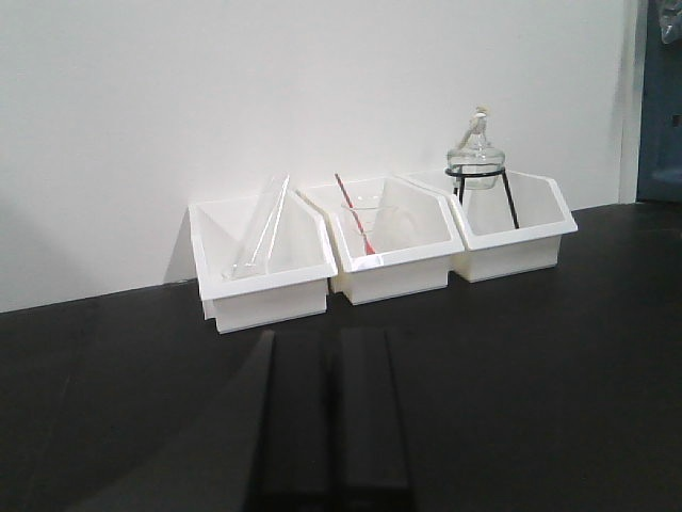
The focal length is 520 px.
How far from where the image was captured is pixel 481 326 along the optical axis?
0.553 meters

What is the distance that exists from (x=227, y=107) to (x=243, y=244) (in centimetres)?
19.5

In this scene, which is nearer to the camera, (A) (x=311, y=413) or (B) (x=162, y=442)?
(A) (x=311, y=413)

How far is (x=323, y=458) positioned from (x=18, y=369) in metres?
0.581

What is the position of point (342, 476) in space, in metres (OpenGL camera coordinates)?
(0.002, -0.035, -0.075)

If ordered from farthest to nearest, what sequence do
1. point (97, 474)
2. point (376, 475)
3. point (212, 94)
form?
point (212, 94) → point (97, 474) → point (376, 475)

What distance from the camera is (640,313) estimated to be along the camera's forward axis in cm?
55.1

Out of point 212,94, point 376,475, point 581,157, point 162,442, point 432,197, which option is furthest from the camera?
point 581,157

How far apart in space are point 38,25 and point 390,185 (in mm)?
508

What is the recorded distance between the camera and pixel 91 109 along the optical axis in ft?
2.250

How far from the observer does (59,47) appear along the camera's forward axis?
0.659 meters

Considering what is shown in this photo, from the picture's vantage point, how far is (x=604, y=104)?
35.40 inches

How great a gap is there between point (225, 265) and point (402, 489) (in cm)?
66.6

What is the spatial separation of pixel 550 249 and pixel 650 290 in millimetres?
121

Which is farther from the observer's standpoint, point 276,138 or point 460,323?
point 276,138

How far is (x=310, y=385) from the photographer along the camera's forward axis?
95 millimetres

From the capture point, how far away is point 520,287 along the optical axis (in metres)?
0.641

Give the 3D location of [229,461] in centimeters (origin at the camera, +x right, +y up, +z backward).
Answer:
(-1.4, -3.1, -7.2)

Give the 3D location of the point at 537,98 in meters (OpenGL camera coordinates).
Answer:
(0.339, 0.218, -0.862)

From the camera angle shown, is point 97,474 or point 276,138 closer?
point 97,474

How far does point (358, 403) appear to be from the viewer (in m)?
0.089

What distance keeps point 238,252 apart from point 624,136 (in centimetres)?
69.6

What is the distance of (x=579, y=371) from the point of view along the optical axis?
0.460 metres
